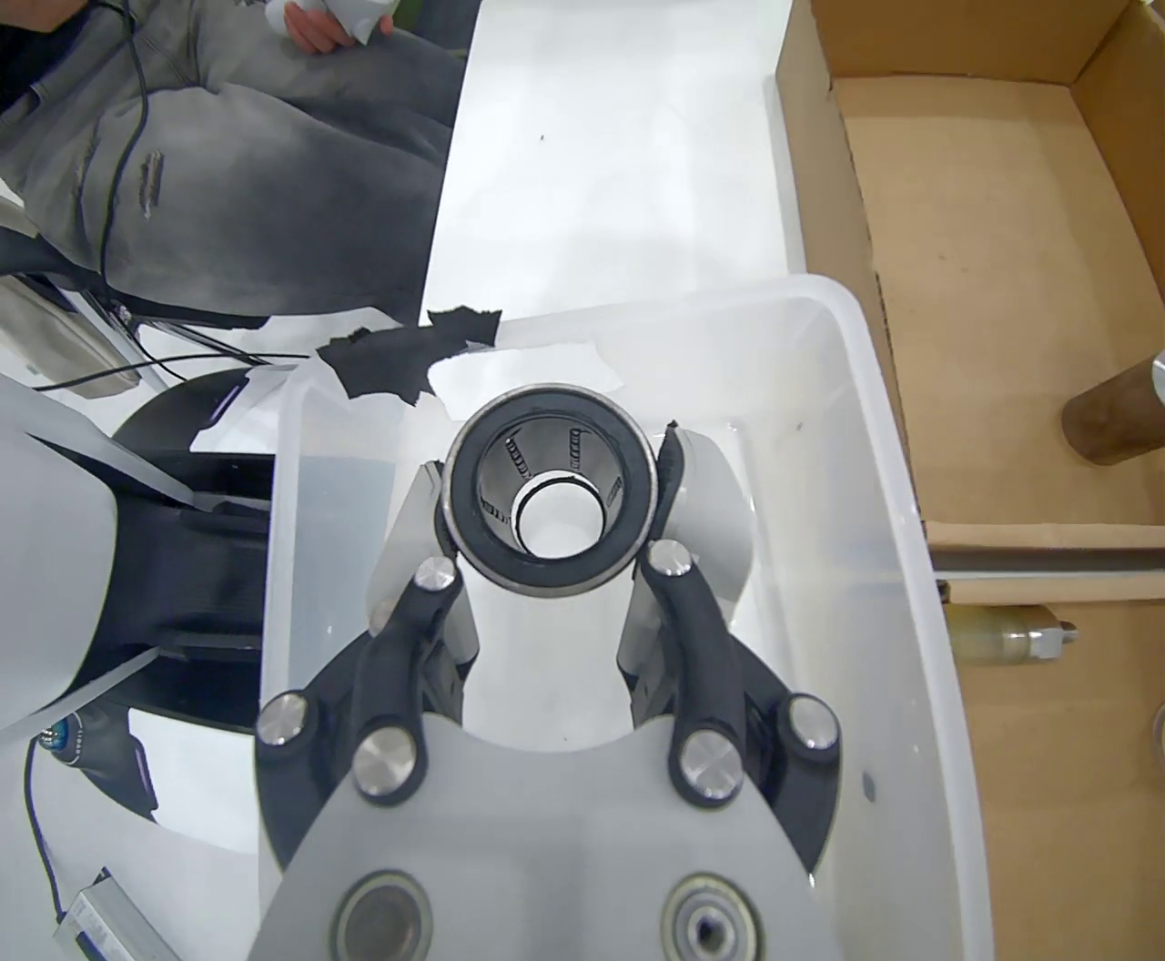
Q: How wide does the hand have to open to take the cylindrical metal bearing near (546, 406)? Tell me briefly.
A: The cylindrical metal bearing near (546, 406) measures 5.0 cm across.
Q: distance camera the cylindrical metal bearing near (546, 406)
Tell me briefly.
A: The range from the camera to the cylindrical metal bearing near (546, 406) is 10.8 cm.
